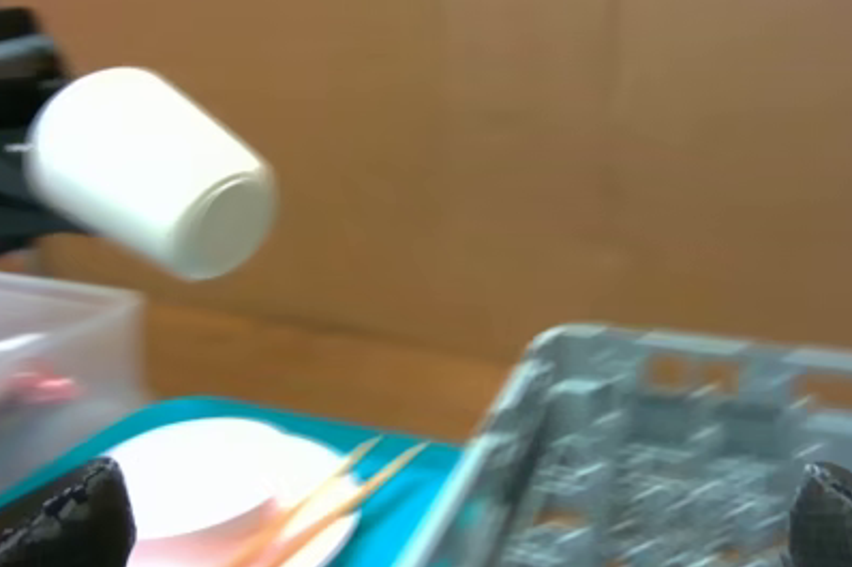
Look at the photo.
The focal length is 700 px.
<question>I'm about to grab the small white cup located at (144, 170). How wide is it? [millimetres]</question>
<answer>around 71 mm</answer>
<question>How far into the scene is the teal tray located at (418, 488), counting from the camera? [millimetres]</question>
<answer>around 477 mm</answer>
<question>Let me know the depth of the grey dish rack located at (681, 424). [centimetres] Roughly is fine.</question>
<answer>around 48 cm</answer>
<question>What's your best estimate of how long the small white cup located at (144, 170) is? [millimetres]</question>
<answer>around 111 mm</answer>
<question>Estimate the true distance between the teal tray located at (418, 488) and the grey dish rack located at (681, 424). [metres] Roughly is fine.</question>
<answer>around 0.19 m</answer>
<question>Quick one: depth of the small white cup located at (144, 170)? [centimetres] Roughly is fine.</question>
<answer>around 29 cm</answer>
